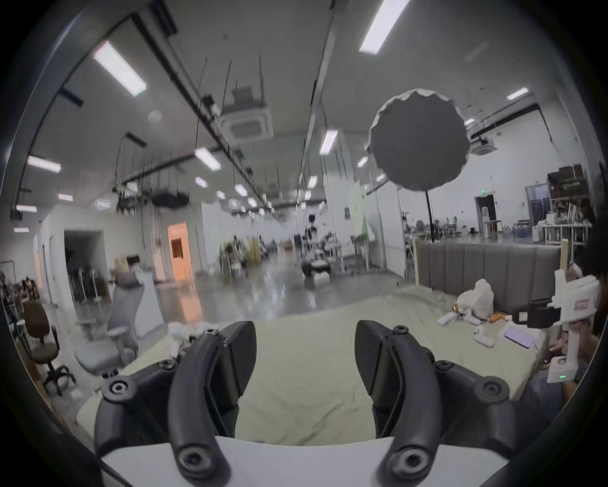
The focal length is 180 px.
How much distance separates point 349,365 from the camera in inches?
24.56

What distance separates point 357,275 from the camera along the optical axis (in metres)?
4.04

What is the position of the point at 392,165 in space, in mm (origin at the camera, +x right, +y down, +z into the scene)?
(688, -617, 1210)

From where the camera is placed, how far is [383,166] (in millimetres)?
1246

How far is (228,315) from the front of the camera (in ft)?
8.29

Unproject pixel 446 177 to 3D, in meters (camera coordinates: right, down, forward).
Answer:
(1.143, -0.537, 1.091)

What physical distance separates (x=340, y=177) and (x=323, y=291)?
4.50 meters

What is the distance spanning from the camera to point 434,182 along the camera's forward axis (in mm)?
1160

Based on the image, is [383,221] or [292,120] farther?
[292,120]

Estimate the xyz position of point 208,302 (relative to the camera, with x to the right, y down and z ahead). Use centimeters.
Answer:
(-197.1, 120.8, 321.7)

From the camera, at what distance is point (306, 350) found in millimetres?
790

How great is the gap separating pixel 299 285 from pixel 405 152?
11.140 feet

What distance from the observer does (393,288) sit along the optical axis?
2.74 metres

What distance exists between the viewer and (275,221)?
746.0 cm

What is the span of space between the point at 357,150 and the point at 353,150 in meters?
0.21

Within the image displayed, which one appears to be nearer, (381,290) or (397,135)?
(397,135)

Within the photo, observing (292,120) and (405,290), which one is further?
(292,120)

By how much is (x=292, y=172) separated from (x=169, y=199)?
5.26 metres

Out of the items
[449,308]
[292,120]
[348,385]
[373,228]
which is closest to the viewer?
[348,385]

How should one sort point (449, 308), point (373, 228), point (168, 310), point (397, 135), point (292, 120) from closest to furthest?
point (449, 308) → point (397, 135) → point (168, 310) → point (373, 228) → point (292, 120)

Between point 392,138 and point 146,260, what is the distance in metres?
7.93

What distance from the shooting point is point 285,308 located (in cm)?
263.9

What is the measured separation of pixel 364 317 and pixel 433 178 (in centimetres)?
120.0
